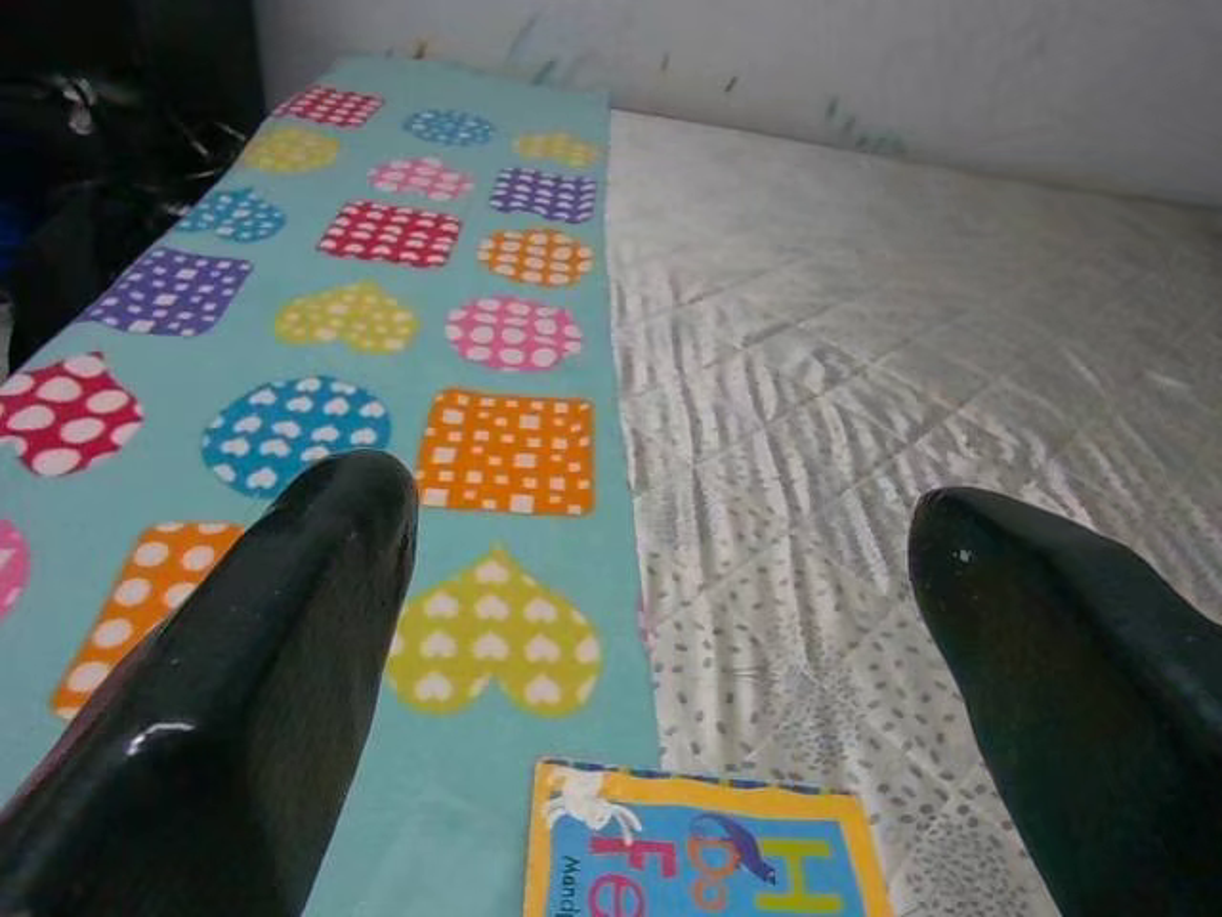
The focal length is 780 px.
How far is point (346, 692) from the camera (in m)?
0.079
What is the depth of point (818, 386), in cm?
73.7
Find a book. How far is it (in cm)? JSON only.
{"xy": [707, 849], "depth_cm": 38.3}
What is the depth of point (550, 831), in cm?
37.4
